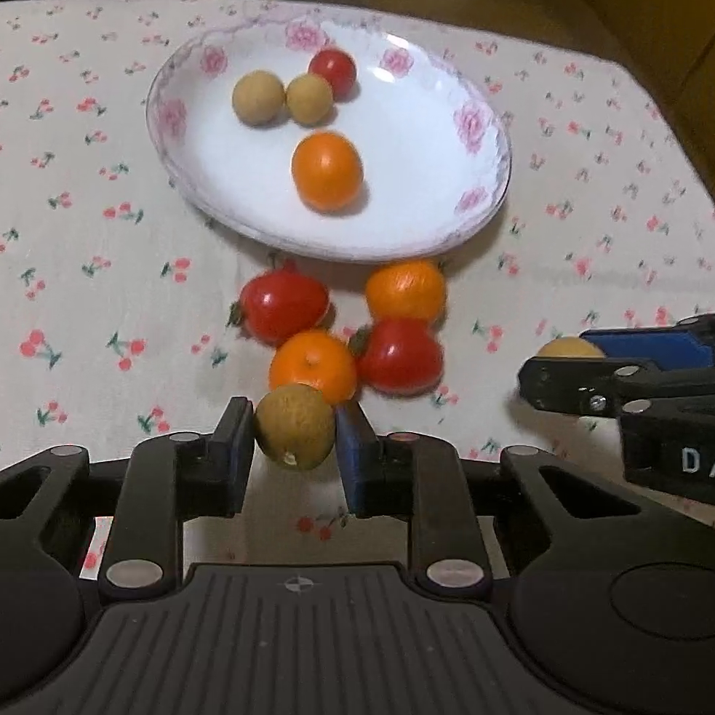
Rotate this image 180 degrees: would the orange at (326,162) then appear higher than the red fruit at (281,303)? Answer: No.
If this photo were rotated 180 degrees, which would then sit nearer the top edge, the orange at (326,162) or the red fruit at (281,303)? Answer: The red fruit.
